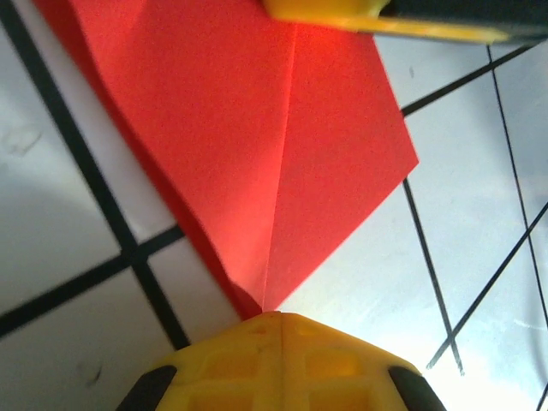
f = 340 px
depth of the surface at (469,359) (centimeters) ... 15.9
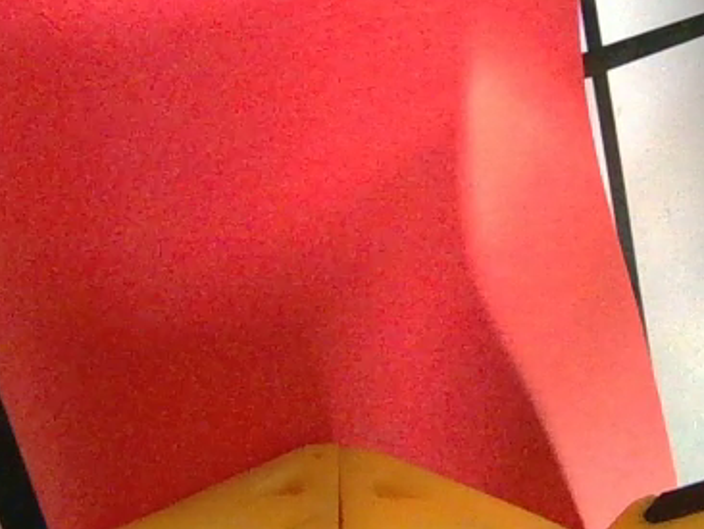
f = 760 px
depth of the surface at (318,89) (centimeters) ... 9.2
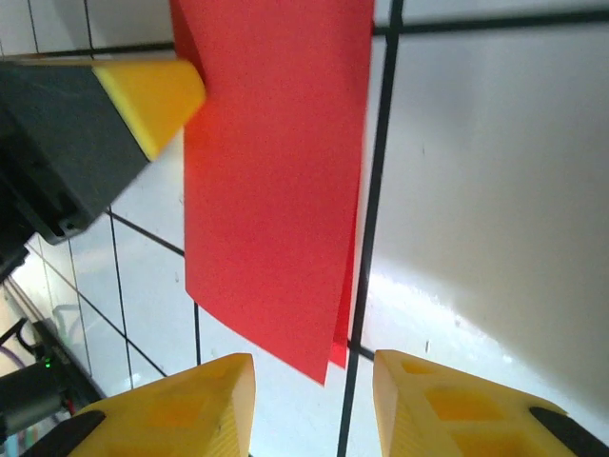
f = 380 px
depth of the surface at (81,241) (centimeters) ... 31.0
